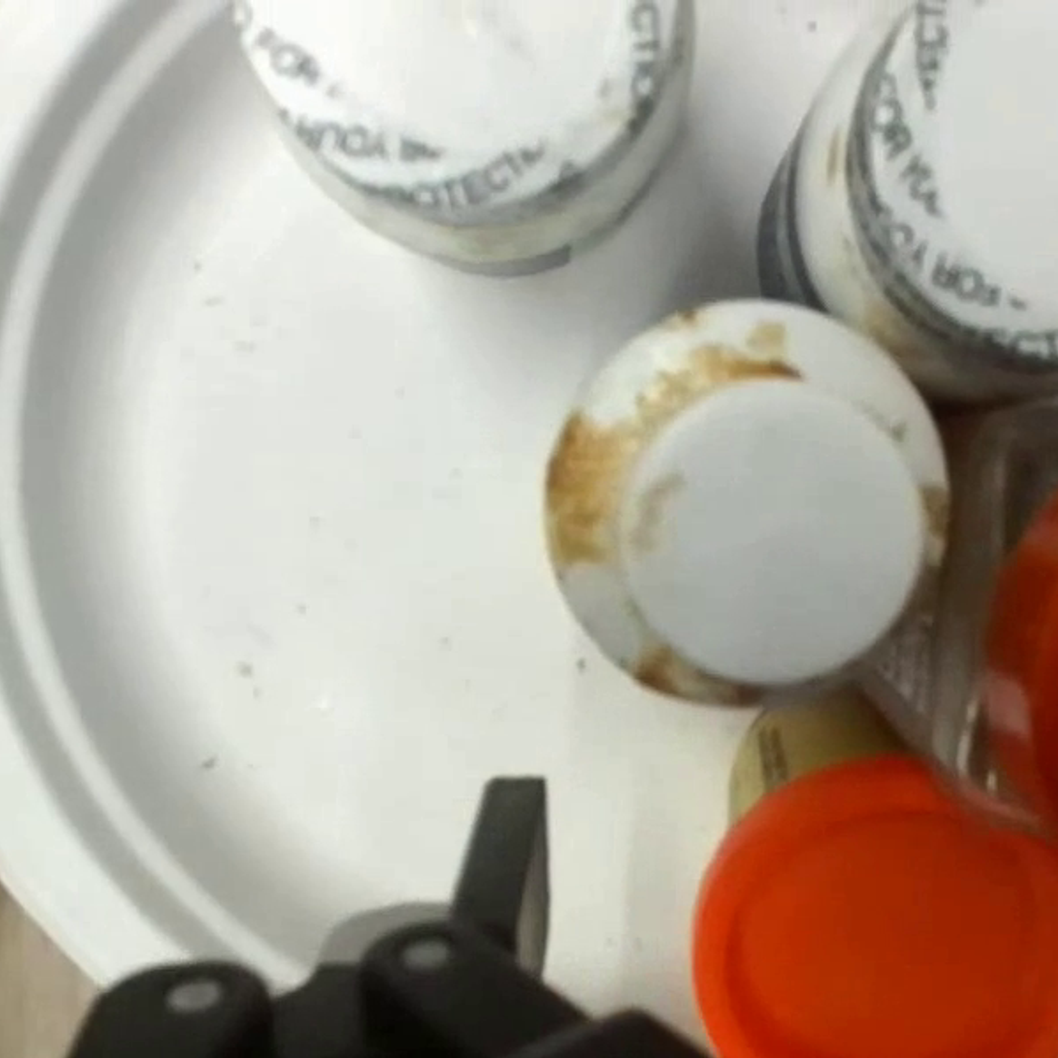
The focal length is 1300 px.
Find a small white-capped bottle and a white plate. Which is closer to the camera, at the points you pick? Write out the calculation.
Small white-capped bottle: at (747, 471), depth ≈ 10.9 cm
White plate: at (213, 413), depth ≈ 20.0 cm
Compare the depths: 10.9 < 20.0
Closer: small white-capped bottle
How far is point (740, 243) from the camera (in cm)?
19.6
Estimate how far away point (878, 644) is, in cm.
11.4
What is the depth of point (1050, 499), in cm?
12.1
